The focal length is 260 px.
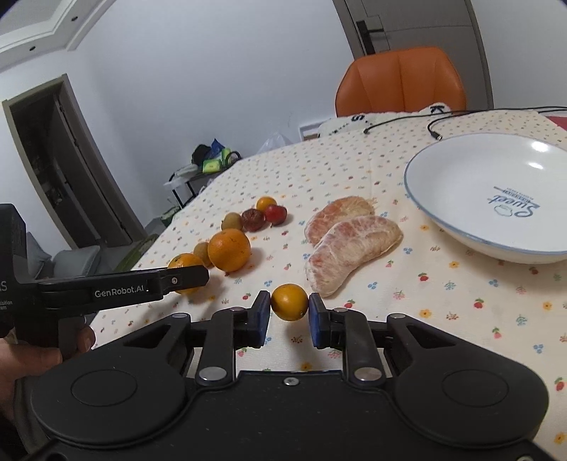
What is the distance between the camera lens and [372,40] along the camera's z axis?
124.0 cm

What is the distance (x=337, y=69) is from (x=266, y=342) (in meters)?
1.72

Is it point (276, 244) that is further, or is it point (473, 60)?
point (473, 60)

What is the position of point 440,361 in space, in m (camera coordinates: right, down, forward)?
(0.039, 0.033, 0.056)

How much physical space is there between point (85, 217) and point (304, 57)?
3.35 m

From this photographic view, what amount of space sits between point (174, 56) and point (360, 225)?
213.7 cm

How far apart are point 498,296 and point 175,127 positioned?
91.12 inches

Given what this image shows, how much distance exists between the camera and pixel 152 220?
263.1 centimetres

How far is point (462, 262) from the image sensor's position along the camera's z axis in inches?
6.46

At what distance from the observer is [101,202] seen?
235.0 centimetres

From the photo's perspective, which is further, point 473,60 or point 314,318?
point 473,60

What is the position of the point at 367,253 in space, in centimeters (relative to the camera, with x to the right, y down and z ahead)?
(5.9, 1.4, 20.0)

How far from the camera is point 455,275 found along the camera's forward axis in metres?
0.16

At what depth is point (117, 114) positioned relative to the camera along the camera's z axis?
1951mm

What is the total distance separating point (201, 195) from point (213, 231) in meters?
0.19

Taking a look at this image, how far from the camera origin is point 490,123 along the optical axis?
0.34 metres

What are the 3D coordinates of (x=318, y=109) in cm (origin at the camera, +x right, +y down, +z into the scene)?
(17.6, -84.3, 162.8)

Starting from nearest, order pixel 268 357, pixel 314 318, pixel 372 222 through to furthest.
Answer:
pixel 314 318, pixel 268 357, pixel 372 222

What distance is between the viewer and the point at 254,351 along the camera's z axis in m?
0.17

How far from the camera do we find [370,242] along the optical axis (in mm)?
203

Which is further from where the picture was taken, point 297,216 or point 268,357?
point 297,216

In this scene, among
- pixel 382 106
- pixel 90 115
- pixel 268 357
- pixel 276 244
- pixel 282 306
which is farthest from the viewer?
pixel 90 115

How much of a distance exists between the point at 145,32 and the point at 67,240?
189.7 cm
